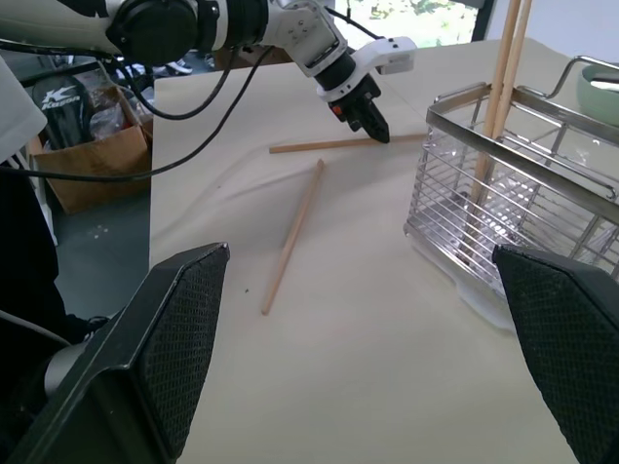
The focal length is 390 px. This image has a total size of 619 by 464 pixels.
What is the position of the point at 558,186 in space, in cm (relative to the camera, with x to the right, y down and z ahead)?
(14.2, -2.6, 22.0)

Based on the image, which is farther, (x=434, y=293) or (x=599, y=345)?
(x=434, y=293)

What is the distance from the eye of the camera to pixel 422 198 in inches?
15.33

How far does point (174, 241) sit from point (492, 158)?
29.2 centimetres

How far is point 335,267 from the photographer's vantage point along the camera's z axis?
0.349 metres

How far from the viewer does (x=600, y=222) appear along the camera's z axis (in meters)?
0.215

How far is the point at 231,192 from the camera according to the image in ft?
1.434

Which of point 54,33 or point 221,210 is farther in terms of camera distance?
point 221,210

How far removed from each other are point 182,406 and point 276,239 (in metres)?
0.311

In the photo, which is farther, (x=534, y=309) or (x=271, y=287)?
(x=271, y=287)

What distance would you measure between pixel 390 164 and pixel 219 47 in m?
0.233

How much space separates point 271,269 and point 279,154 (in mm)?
194

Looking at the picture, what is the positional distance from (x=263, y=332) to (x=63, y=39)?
0.281m

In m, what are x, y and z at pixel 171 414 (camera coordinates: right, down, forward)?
(-0.024, 0.031, 0.064)

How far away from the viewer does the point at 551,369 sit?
0.252 feet

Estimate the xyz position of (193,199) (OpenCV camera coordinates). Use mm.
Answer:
(-130, -37, 430)

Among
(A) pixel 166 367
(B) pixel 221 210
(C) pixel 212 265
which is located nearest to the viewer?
(A) pixel 166 367

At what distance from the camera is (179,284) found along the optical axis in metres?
0.070

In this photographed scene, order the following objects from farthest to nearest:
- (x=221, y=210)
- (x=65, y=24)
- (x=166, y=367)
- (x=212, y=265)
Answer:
1. (x=221, y=210)
2. (x=65, y=24)
3. (x=212, y=265)
4. (x=166, y=367)

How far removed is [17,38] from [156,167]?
0.664 ft

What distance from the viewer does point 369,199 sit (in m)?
0.421

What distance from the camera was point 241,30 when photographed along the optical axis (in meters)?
0.352

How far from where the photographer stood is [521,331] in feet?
0.293
